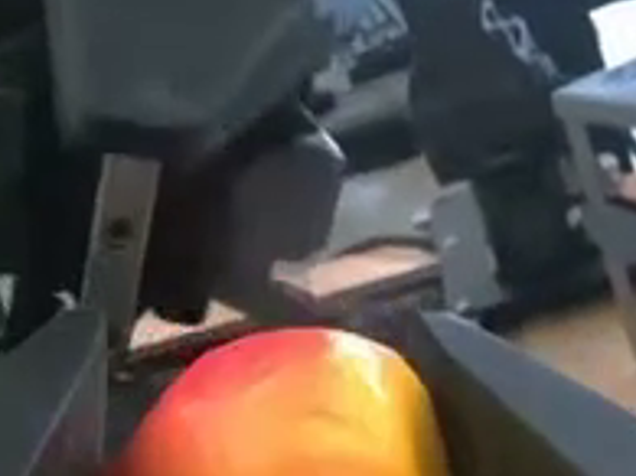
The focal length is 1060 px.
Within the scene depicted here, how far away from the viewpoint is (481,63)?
608mm

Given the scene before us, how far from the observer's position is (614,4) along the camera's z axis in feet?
3.210

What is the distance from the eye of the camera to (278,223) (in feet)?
0.651

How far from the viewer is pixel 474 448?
9.2cm

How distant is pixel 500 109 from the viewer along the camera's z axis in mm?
621

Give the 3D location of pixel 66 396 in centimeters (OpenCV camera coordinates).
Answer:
(-2.0, 1.3, 8.3)

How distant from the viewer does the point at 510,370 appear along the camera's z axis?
0.093m

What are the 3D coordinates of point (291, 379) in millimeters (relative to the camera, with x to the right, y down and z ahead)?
(-3, 13, 96)

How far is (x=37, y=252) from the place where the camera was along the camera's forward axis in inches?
7.34

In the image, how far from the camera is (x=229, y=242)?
0.194 meters

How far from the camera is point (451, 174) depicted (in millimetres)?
654
